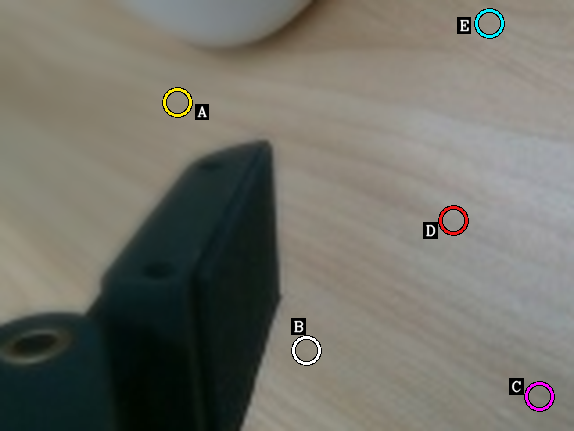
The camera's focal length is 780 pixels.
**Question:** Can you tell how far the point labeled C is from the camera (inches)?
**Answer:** 7.5

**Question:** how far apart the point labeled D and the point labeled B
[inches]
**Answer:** 2.1

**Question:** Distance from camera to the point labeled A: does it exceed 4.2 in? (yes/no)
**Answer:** Yes

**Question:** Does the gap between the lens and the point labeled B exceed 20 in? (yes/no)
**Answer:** No

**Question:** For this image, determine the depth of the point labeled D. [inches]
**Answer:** 8.5

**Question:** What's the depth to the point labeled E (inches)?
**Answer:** 9.5

